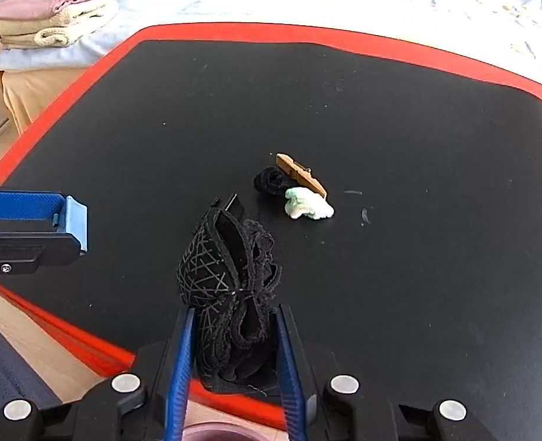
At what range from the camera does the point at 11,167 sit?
34.8 cm

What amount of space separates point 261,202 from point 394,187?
0.375ft

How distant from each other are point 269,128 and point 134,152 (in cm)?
13.8

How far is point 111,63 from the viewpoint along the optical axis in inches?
18.80

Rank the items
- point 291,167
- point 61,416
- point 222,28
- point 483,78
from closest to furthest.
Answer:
1. point 61,416
2. point 291,167
3. point 483,78
4. point 222,28

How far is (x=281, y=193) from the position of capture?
11.11 inches

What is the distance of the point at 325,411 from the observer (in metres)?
0.075

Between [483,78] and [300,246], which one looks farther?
[483,78]

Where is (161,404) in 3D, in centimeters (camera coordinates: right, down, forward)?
(-2.4, 4.1, 7.0)

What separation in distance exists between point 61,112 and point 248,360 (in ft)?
1.462

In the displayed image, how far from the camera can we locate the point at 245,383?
11.5 centimetres

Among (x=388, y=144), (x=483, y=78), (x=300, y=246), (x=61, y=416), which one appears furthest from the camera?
(x=483, y=78)

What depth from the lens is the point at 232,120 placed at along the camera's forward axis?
361 millimetres

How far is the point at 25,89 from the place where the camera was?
0.783 meters

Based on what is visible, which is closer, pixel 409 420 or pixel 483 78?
pixel 409 420

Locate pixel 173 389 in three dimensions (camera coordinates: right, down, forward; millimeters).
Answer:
(-22, 40, 76)

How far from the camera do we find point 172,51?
477 millimetres

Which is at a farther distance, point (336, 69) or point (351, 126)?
point (336, 69)

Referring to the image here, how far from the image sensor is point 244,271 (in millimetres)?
114

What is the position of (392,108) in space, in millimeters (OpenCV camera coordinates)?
(134, -120, 365)

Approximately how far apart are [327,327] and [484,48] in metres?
0.720

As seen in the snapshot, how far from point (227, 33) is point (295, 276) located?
42.3 centimetres

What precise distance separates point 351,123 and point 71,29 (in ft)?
2.327
